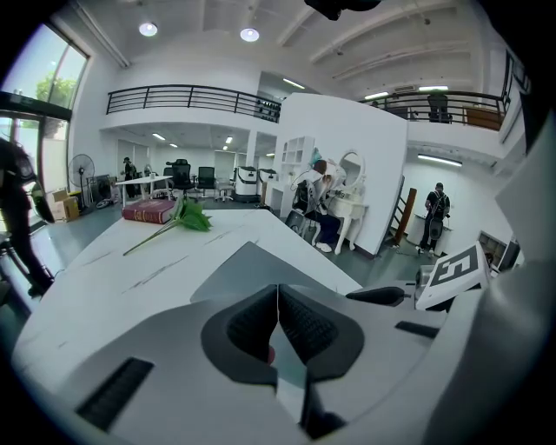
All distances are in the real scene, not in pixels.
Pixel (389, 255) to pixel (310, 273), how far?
265.6cm
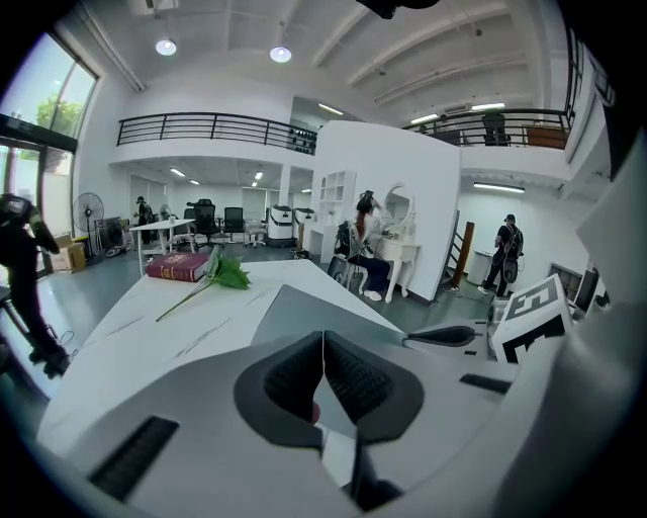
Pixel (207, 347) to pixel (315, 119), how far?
737.7cm
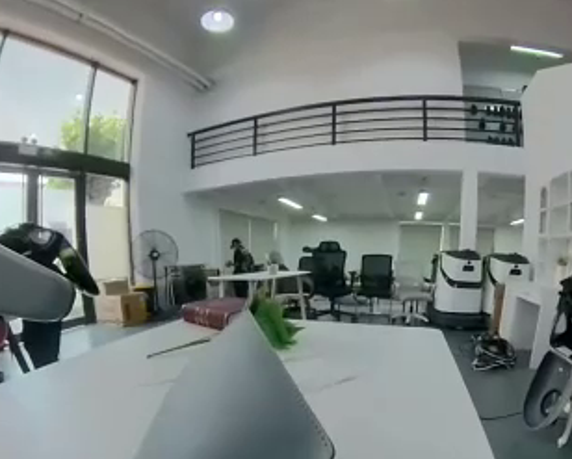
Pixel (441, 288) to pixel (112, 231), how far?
532.8cm
